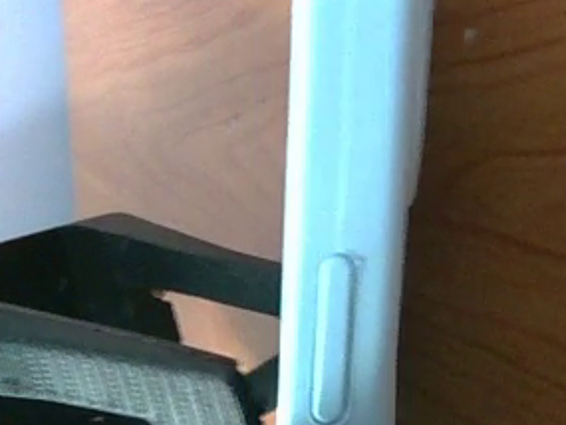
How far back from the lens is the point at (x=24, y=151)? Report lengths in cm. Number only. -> 61.7
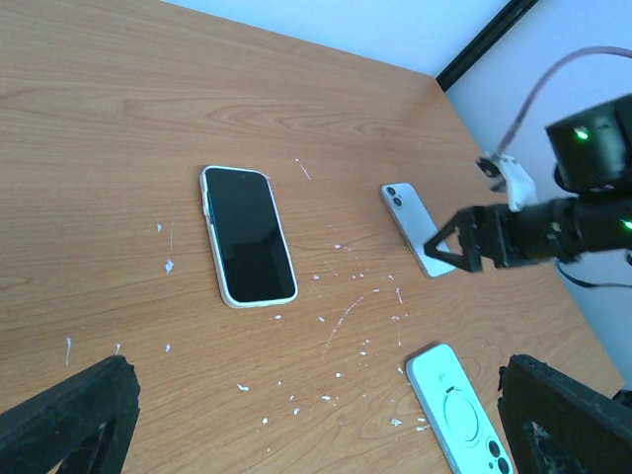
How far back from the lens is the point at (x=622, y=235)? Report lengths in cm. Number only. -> 31.2
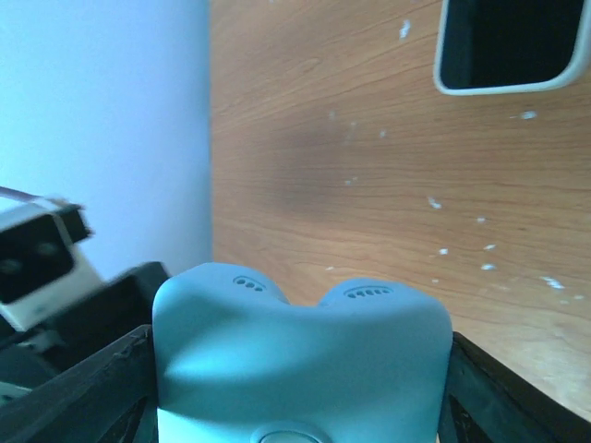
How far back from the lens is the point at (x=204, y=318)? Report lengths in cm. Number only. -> 8.0
